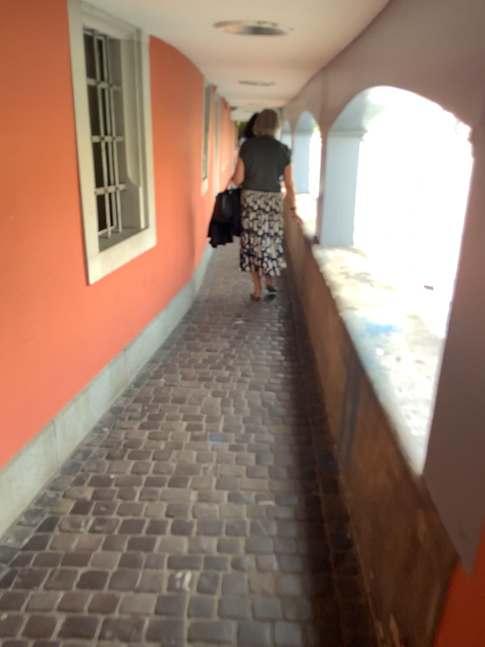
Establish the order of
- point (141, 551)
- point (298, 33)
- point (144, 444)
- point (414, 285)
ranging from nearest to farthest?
point (141, 551)
point (144, 444)
point (298, 33)
point (414, 285)

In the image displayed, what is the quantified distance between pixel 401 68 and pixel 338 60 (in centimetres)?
161

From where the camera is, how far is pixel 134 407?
2941 mm

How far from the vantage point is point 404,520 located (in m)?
1.45

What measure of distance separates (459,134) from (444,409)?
1.60 meters

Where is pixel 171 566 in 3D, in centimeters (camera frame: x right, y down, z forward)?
(-25, 89, 190)

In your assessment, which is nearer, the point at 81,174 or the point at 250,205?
the point at 81,174

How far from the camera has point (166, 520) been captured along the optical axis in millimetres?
2115

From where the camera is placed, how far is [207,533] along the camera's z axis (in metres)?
2.06

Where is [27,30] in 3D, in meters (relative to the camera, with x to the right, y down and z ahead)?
(-0.75, -1.01, 1.88)

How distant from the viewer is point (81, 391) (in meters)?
2.58

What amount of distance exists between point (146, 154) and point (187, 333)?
140cm

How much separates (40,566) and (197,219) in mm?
3191

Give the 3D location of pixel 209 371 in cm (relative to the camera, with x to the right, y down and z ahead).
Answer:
(-20, 35, 341)

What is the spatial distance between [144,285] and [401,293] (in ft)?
5.20

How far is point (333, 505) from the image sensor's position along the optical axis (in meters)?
2.23

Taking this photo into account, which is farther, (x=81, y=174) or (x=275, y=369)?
(x=275, y=369)

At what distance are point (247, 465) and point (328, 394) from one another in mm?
690

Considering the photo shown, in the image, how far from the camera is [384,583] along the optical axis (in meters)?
1.60

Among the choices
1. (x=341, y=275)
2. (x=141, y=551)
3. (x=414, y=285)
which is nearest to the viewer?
(x=141, y=551)

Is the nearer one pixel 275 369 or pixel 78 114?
pixel 78 114

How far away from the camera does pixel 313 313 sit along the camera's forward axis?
3291 millimetres

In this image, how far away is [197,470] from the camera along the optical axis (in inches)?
95.8
